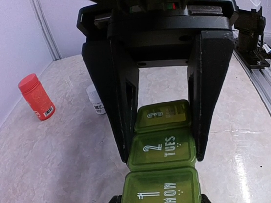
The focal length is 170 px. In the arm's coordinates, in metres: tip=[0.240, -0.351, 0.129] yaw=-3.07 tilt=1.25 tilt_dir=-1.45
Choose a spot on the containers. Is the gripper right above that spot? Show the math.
Containers: pixel (161, 193)
Spot straight below the gripper: (158, 202)
Error right in the picture: about 0.004 m
Error up in the picture: about -0.001 m
Picture right, in the arm's axes = (cos(yaw), sin(yaw)) = (cos(-3.07), sin(-3.07)) = (-0.997, -0.072)
Picture up, in the arm's axes = (-sin(yaw), cos(yaw)) = (0.072, -0.997)
Move = error right * picture right + error up * picture up = 0.004 * (-0.997, -0.072) + (-0.001) * (0.072, -0.997) = (-0.004, 0.001) m
Goal = tip + move = (0.240, -0.351) + (-0.004, 0.001) = (0.236, -0.350) m
Length of the move = sqrt((-0.004)^2 + 0.001^2) = 0.004 m
Lined up (within 0.02 m)? 0.004 < 0.02, so yes
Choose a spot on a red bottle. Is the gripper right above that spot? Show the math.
Red bottle: pixel (35, 96)
Spot straight below the gripper: (158, 202)
Error right in the picture: about -0.281 m
Error up in the picture: about 0.232 m
Picture right, in the arm's axes = (cos(yaw), sin(yaw)) = (cos(-3.07), sin(-3.07)) = (-0.997, -0.072)
Picture up, in the arm's axes = (-sin(yaw), cos(yaw)) = (0.072, -0.997)
Move = error right * picture right + error up * picture up = -0.281 * (-0.997, -0.072) + 0.232 * (0.072, -0.997) = (0.297, -0.211) m
Goal = tip + move = (0.240, -0.351) + (0.297, -0.211) = (0.537, -0.562) m
Length of the move = sqrt(0.297^2 + (-0.211)^2) = 0.364 m
Lined up (within 0.02 m)? 0.364 >= 0.02, so no
